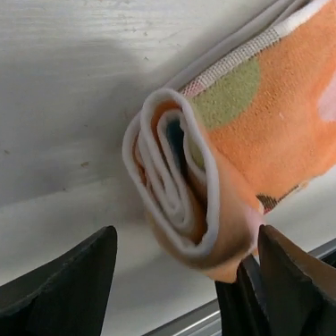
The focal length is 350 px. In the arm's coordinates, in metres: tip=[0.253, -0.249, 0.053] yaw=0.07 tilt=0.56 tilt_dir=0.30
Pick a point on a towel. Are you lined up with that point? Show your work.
Towel: pixel (291, 125)
Where the gripper would land: (188, 229)
Error right in the image ~ 0.083 m
Error up in the image ~ 0.008 m
Image right, in the arm's axes = (cos(yaw), sin(yaw)) = (cos(0.07), sin(0.07)) = (0.998, 0.070)
Image up, in the arm's axes = (-sin(yaw), cos(yaw)) = (-0.070, 0.998)
Move = error right * image right + error up * image up = 0.083 * (0.998, 0.070) + 0.008 * (-0.070, 0.998) = (0.082, 0.014) m
Goal = tip + move = (0.253, -0.249) + (0.082, 0.014) = (0.335, -0.235) m
Length of the move = sqrt(0.082**2 + 0.014**2) = 0.083 m
Lined up (within 0.02 m)? 0.083 >= 0.02, so no
